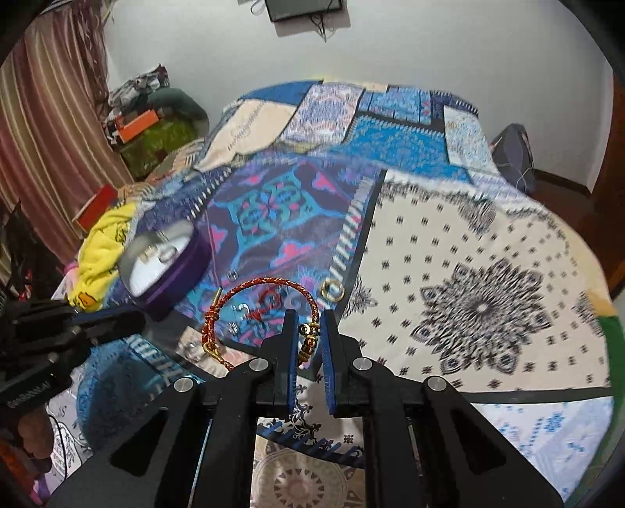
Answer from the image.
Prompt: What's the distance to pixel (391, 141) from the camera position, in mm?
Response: approximately 462 mm

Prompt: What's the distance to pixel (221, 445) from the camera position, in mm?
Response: approximately 45 mm

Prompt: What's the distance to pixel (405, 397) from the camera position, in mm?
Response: approximately 65 mm

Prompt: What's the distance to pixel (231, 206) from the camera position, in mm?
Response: approximately 272 mm

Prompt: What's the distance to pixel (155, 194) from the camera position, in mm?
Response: approximately 431 mm

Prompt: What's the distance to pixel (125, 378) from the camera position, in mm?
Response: approximately 148 mm

